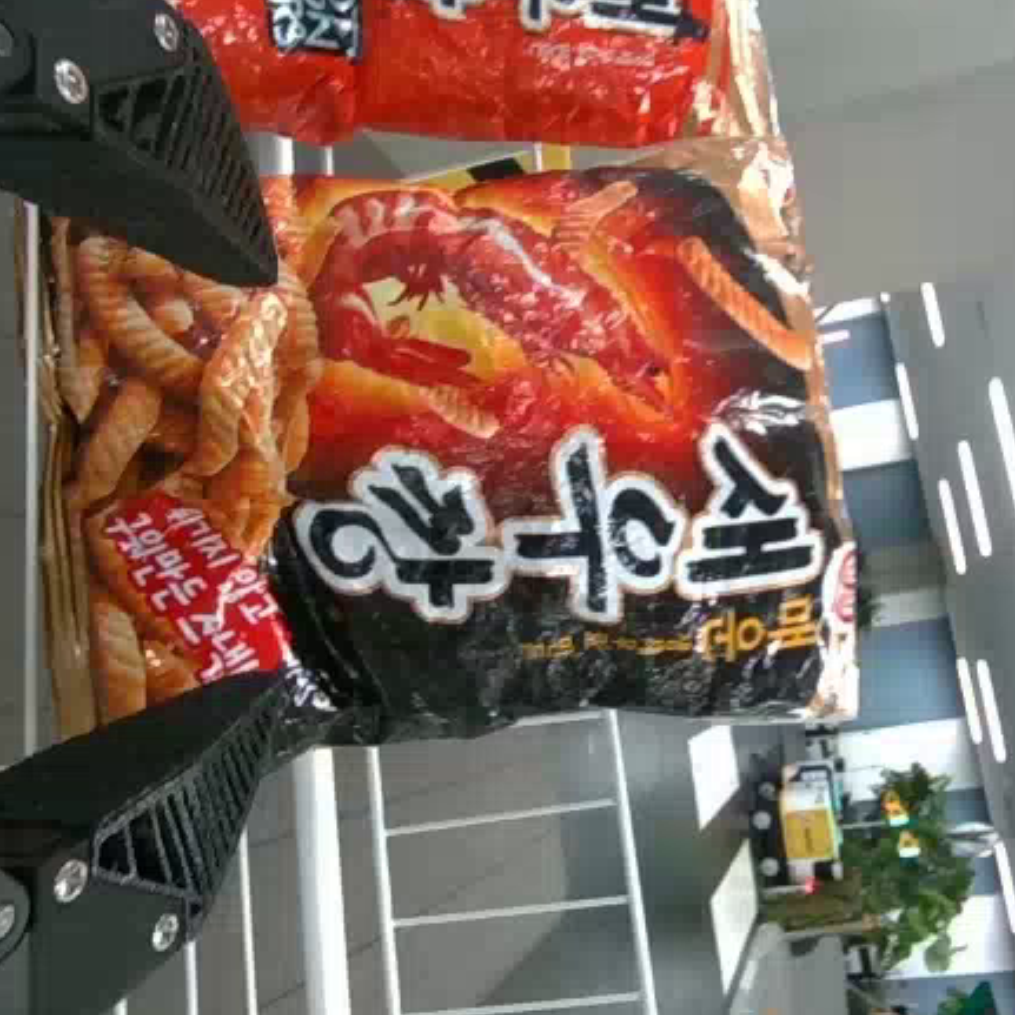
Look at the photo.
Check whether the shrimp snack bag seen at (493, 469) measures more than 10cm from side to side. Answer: Yes.
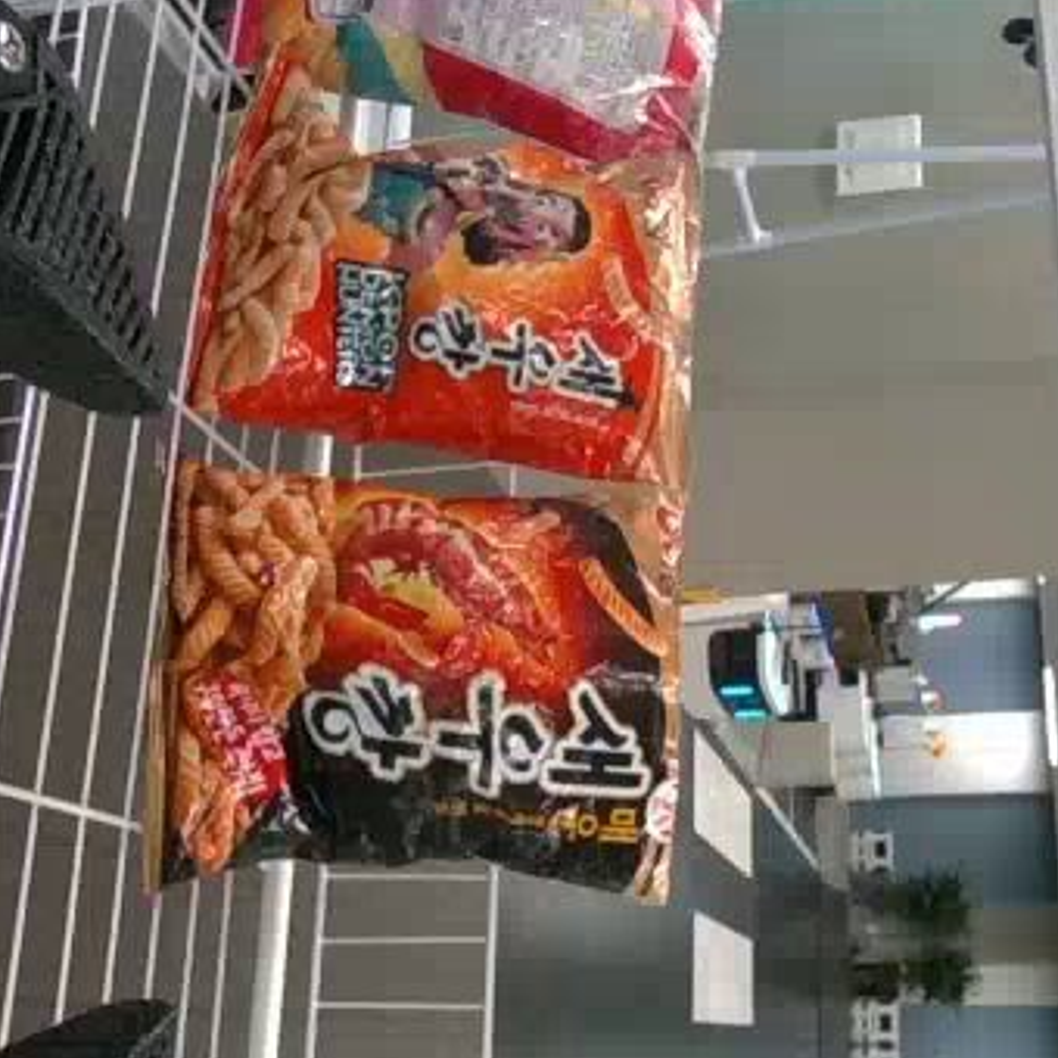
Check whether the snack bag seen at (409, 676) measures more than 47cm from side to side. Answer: No.
